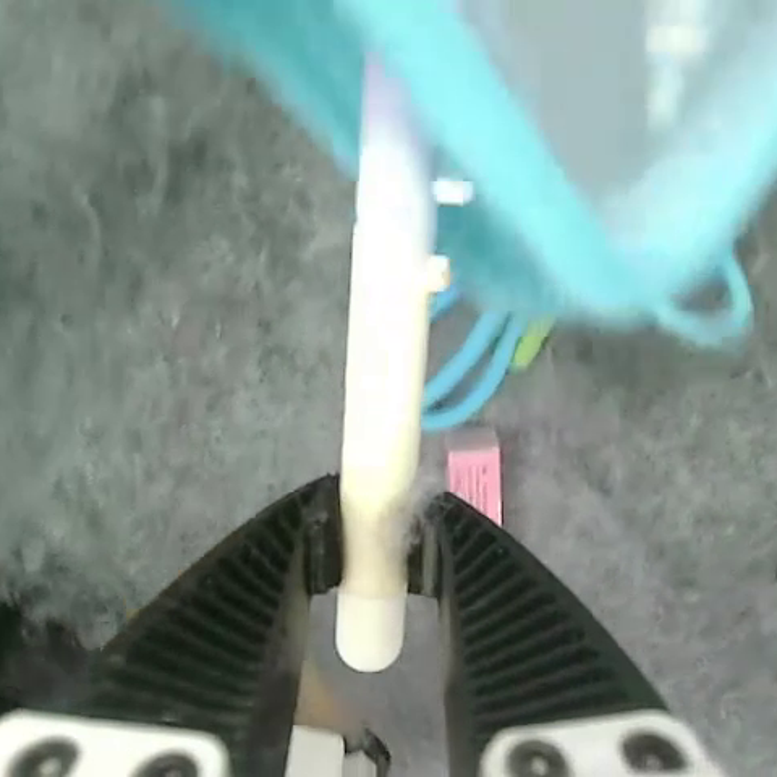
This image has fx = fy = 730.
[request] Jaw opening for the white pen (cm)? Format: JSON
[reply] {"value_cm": 1.2}
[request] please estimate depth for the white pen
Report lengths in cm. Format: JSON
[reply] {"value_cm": 11.1}
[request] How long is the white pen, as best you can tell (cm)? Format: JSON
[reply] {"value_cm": 9.7}
